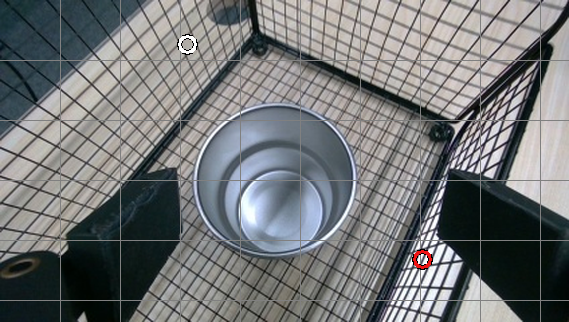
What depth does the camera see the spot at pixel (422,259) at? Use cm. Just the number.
20.9
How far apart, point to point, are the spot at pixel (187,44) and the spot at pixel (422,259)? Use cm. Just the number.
28.2
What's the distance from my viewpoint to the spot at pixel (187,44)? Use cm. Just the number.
28.8
